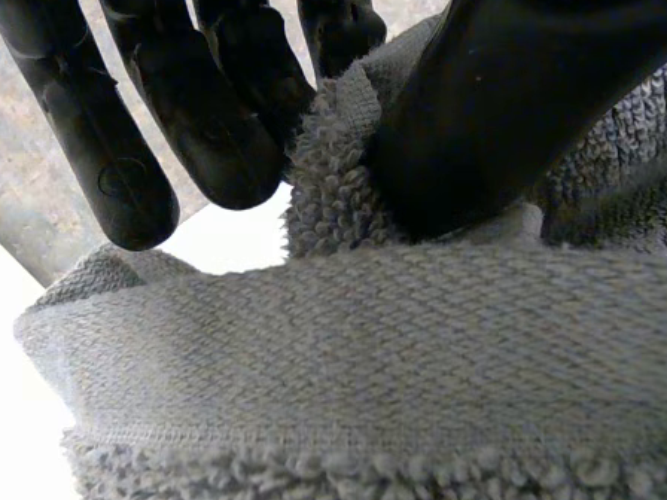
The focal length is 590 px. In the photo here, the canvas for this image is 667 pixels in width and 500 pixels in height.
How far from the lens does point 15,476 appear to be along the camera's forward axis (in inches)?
24.32

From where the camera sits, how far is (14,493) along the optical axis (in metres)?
0.62

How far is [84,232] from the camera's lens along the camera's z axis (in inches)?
23.55

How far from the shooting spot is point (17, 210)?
1.885 ft

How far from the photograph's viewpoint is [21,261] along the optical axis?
0.59 meters

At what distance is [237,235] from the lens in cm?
51.0

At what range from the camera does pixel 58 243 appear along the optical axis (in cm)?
59.5

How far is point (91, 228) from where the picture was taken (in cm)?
60.0

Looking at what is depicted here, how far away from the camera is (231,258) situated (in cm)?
48.6
